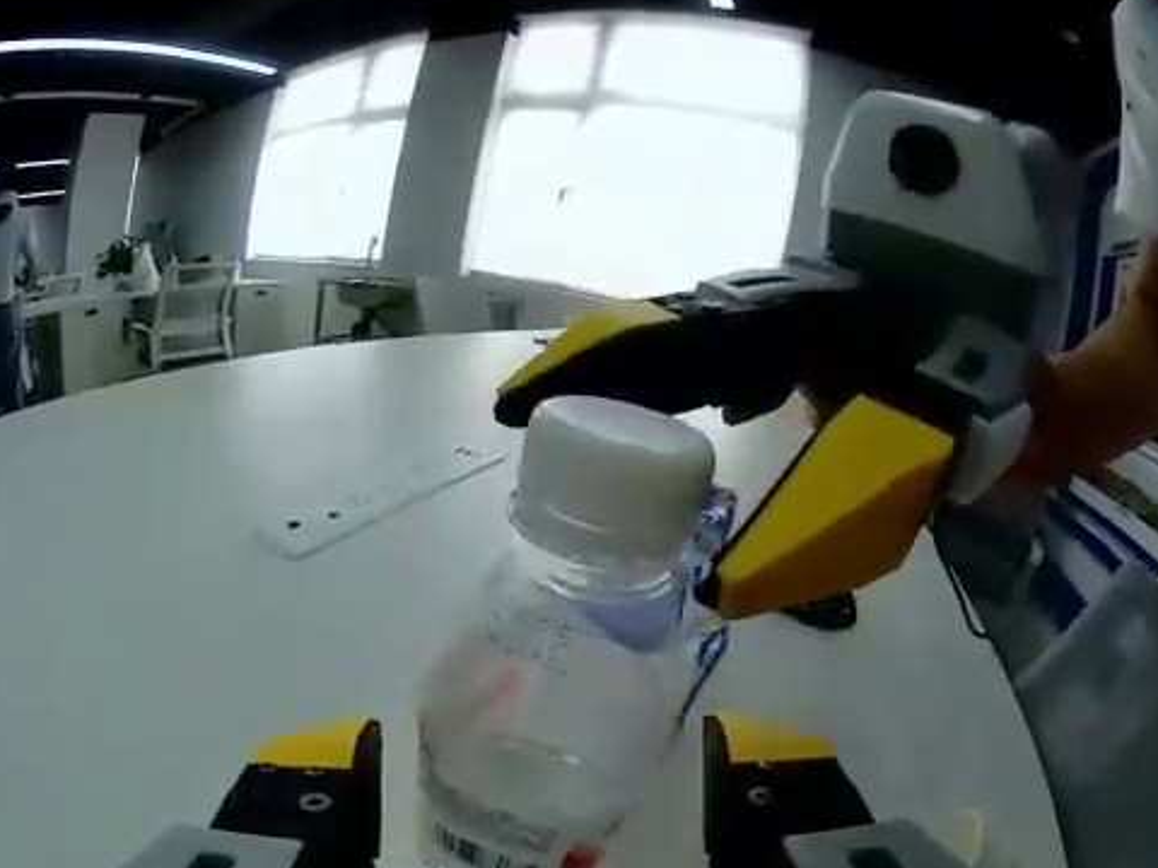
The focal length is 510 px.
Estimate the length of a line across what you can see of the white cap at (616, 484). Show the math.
Actual size ≈ 2.9 cm
Edge pixels: (521, 461), (702, 506)
Size in the image = √((702 - 521)² + (506 - 461)²) = 187 px
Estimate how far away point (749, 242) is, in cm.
209.3
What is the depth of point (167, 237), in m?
3.876
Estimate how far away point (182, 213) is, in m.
3.738
